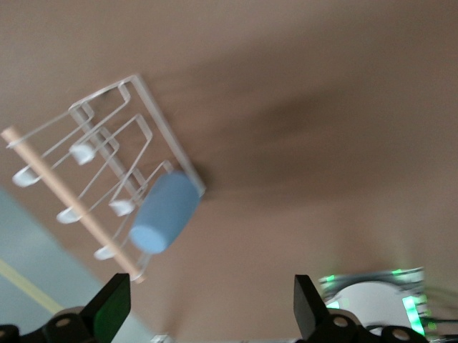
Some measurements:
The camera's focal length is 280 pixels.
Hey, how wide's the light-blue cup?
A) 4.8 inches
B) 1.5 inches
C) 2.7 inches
C)
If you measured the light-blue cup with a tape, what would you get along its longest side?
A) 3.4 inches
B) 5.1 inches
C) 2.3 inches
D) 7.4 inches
B)
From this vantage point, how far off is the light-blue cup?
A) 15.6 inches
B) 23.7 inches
A)
